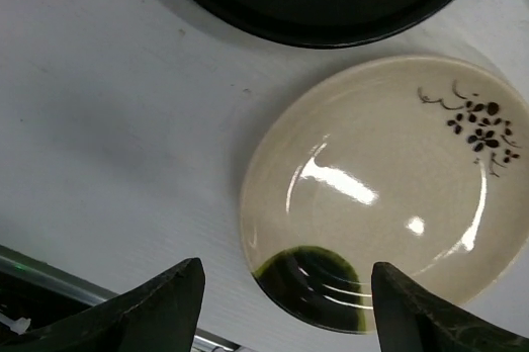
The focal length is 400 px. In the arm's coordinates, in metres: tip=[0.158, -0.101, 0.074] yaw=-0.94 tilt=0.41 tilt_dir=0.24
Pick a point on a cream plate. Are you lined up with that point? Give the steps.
Cream plate: pixel (392, 190)
Going straight down, the gripper lands at: (272, 204)
Gap right in the picture ~ 0.062 m
Gap up in the picture ~ 0.002 m
Picture right, in the arm's axes = (cos(yaw), sin(yaw)) = (cos(-0.94), sin(-0.94)) = (0.590, -0.808)
Picture up, in the arm's axes = (-sin(yaw), cos(yaw)) = (0.808, 0.590)
Move = gap right * picture right + gap up * picture up = 0.062 * (0.590, -0.808) + 0.002 * (0.808, 0.590) = (0.038, -0.049) m
Target = tip + move = (0.158, -0.101) + (0.038, -0.049) = (0.196, -0.150) m
Length of the move = sqrt(0.038**2 + (-0.049)**2) = 0.062 m
Lined up (within 0.02 m)? 0.062 >= 0.02, so no
